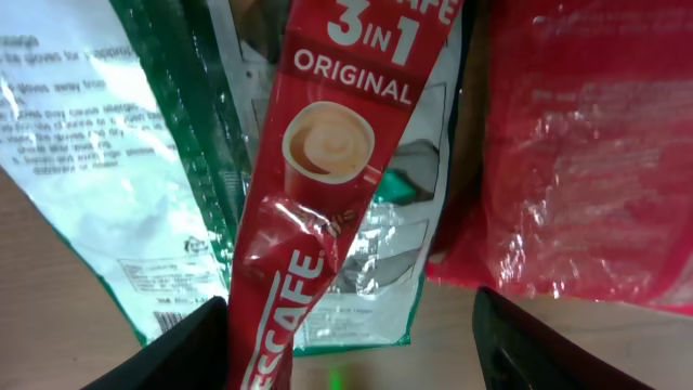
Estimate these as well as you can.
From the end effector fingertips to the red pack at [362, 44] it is 70 millimeters.
